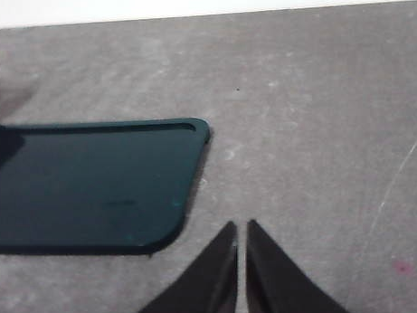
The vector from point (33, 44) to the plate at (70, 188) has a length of 43.9 cm.
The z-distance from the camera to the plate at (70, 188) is 35.1 cm.
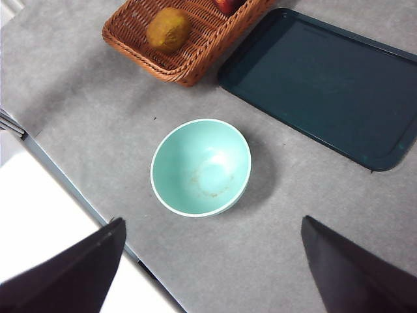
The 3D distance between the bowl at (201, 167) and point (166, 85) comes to 15.9 cm.
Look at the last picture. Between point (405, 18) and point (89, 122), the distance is 49.1 cm.
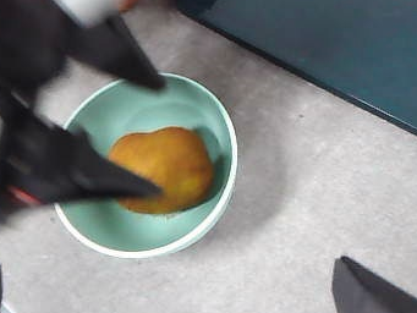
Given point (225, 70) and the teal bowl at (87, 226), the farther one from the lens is point (225, 70).
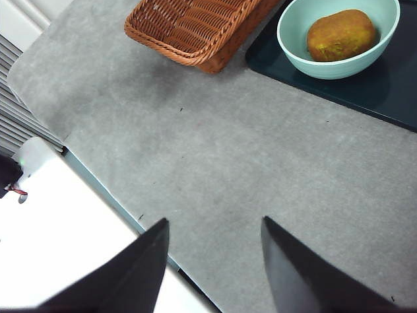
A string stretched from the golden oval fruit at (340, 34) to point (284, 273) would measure 30.1 cm.
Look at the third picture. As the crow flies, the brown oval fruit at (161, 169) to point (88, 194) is 8.9 cm.
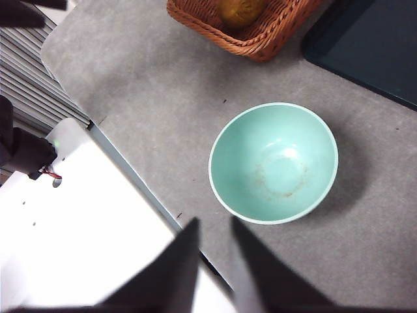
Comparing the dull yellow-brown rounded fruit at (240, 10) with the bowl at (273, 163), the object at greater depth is the dull yellow-brown rounded fruit.
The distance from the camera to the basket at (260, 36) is 32.1 cm.
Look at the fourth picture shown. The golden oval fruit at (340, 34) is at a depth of 31.4 cm.
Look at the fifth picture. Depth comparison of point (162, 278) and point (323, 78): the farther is point (323, 78).
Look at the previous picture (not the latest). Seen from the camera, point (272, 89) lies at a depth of 37.9 cm.
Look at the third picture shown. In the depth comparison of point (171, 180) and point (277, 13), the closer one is point (171, 180).
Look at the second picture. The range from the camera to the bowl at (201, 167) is 39.3 cm.
